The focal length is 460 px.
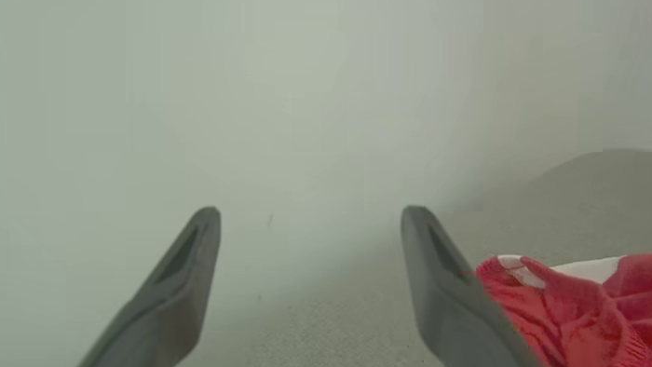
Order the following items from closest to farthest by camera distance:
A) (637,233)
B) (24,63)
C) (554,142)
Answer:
1. (24,63)
2. (637,233)
3. (554,142)

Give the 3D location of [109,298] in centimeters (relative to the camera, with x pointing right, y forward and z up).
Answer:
(-21.8, 44.2, -11.6)

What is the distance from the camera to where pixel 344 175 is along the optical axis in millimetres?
558

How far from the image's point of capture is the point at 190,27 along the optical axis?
41.4 centimetres

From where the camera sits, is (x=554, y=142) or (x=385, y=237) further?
(x=554, y=142)

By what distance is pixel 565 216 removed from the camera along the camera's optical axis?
0.473 metres

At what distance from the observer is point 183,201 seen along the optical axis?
456 mm

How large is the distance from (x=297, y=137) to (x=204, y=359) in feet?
0.837

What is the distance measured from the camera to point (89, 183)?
0.403 meters

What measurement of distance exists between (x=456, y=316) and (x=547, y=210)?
0.459 metres

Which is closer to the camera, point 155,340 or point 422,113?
point 155,340

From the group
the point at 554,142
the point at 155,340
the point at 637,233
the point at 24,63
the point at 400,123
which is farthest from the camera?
the point at 554,142

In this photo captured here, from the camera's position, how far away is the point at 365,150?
564mm

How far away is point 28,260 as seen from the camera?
1.283 ft

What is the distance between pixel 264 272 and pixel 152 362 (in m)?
0.473

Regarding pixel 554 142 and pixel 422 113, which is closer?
pixel 422 113

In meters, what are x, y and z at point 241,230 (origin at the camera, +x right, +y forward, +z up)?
(-0.093, 0.504, -0.053)

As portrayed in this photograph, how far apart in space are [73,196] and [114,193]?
3.5 cm

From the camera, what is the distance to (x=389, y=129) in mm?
576

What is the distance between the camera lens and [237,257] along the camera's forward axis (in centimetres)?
51.2

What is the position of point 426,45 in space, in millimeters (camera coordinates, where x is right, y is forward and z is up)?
(123, 568, 168)

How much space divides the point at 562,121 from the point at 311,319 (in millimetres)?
601

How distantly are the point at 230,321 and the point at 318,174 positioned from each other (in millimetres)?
205
